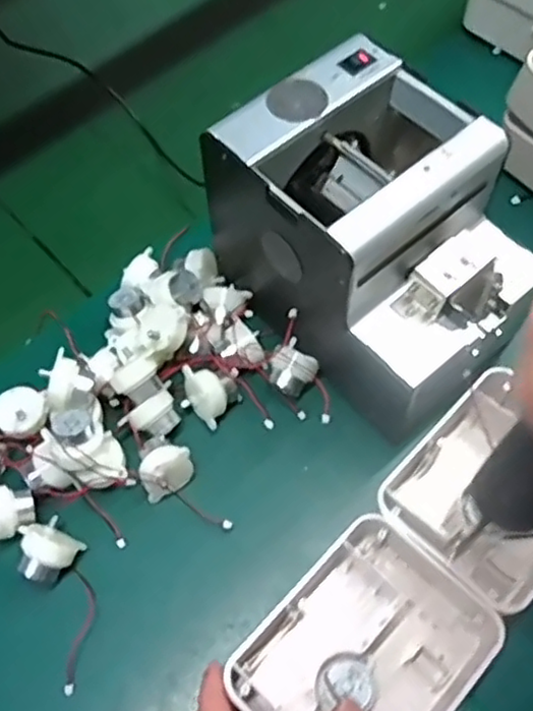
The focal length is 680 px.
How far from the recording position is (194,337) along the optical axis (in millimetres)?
462

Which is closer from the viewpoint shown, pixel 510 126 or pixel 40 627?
pixel 40 627

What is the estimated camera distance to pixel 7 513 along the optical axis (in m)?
0.40

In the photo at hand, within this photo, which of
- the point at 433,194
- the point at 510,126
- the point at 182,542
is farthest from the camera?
the point at 510,126

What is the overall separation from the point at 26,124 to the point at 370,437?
1.359 feet

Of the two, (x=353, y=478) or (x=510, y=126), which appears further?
(x=510, y=126)

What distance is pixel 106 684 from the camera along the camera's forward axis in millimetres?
383

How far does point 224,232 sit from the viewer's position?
1.509ft

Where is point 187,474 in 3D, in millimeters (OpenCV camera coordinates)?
(-50, 75, 424)

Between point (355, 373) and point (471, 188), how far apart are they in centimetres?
12.6

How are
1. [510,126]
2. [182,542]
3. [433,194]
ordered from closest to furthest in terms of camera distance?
[433,194] < [182,542] < [510,126]

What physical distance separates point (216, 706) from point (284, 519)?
12.5cm

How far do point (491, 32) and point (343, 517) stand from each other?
0.46m

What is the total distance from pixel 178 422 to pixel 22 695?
18.3 cm

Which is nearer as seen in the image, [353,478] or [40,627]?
[40,627]

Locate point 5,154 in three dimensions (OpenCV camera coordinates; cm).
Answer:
(-23.1, -17.8, 60.8)

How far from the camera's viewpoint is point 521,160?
536mm

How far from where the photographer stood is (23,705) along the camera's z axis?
1.228 feet

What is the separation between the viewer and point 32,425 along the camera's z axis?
17.21 inches

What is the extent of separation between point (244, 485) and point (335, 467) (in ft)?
0.20

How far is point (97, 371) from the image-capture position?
449mm

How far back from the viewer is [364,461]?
442mm

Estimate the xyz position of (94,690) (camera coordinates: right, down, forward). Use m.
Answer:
(-0.099, 0.191, 0.380)
